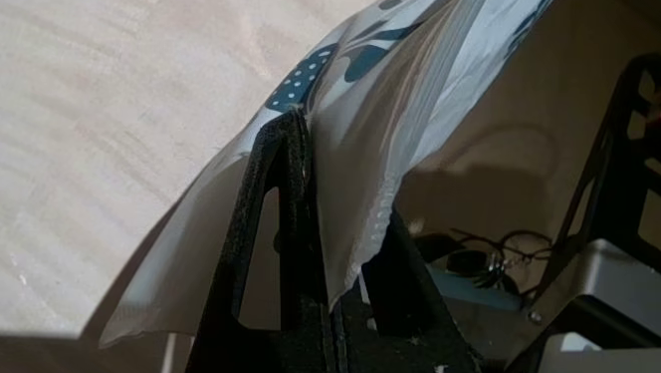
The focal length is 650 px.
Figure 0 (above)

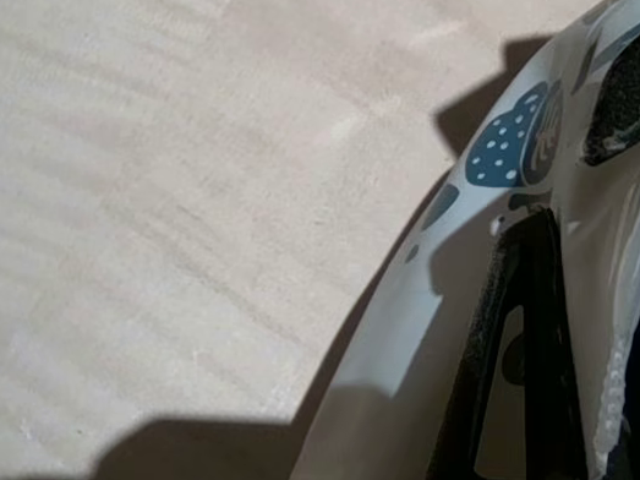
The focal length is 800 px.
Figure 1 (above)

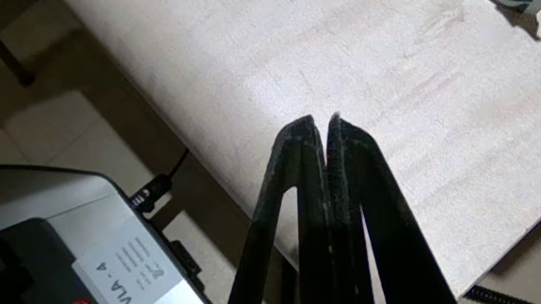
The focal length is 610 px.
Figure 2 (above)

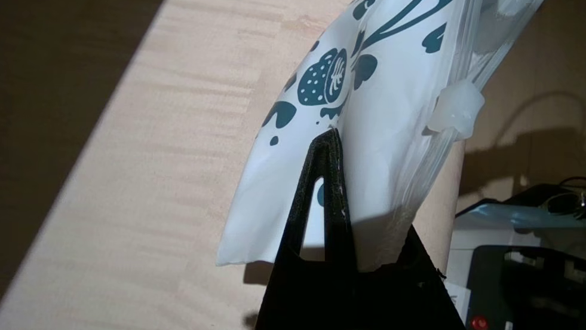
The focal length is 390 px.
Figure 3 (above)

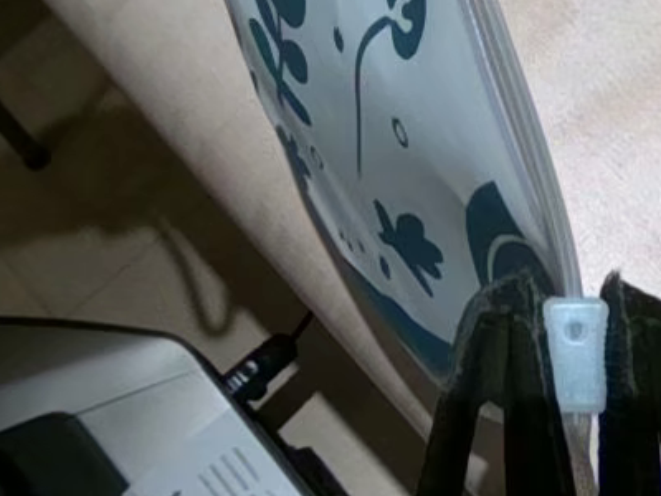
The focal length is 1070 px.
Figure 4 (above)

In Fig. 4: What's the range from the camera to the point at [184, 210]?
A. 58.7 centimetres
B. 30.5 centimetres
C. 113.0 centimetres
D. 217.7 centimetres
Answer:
C.
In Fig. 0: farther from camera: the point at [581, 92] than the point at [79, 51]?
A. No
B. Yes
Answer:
B.
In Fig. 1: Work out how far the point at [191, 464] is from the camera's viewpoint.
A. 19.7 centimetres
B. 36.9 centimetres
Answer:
A.
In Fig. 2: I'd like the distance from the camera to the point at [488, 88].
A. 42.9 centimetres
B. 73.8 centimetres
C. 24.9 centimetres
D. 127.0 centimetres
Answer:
C.
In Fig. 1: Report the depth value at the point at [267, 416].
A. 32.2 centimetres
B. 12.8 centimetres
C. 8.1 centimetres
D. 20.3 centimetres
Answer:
D.
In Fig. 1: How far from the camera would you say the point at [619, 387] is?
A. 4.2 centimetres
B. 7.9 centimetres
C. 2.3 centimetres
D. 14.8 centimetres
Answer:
B.
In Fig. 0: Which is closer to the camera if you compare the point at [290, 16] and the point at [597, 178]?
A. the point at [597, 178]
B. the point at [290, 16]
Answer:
B.
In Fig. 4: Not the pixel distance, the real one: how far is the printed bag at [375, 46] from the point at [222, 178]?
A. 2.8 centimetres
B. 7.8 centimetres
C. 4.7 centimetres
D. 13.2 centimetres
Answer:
D.
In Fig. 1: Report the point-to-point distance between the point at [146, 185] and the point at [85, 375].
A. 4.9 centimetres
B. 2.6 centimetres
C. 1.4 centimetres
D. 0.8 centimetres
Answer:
A.
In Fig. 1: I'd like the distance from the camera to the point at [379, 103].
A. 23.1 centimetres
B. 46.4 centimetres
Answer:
A.
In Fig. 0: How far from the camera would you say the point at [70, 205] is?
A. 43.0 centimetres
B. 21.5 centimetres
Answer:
B.
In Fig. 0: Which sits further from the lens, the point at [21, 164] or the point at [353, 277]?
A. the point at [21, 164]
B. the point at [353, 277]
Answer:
A.
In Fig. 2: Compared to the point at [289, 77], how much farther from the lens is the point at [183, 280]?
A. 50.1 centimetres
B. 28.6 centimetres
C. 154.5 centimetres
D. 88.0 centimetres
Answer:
A.
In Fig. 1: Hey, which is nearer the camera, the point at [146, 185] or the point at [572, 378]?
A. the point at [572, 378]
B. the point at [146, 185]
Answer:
A.
